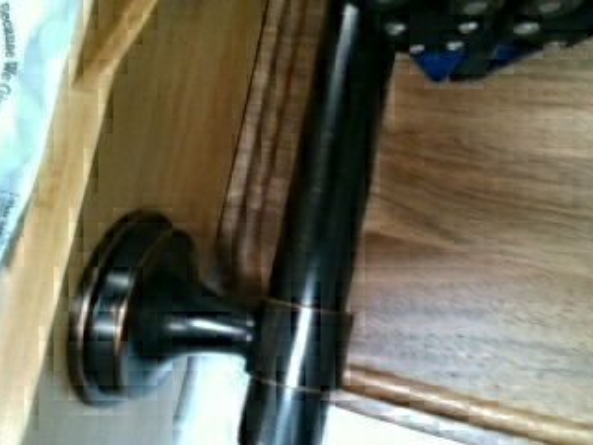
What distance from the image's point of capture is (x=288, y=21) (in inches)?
8.99

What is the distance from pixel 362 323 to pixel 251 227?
56 millimetres

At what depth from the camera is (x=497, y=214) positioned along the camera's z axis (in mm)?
204

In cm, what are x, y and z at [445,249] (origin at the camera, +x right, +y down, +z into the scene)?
(5.5, 1.0, 20.6)

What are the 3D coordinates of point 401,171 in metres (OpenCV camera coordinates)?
(0.039, -0.019, 0.213)

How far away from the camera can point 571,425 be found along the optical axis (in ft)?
0.624

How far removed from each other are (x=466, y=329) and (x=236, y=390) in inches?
3.43

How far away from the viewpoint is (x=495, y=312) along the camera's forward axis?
0.656ft

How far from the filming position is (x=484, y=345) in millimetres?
199

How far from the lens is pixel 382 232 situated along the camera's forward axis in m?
0.211

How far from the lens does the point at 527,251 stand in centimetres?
20.0

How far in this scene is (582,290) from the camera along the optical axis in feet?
0.639

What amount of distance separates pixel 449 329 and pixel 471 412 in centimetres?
2.9

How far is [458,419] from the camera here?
0.649 ft

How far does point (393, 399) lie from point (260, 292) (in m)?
0.063

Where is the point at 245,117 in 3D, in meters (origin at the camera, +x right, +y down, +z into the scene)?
(-0.020, -0.041, 0.227)

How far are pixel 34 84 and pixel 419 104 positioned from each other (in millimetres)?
134

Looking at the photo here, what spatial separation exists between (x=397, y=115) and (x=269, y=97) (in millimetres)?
51
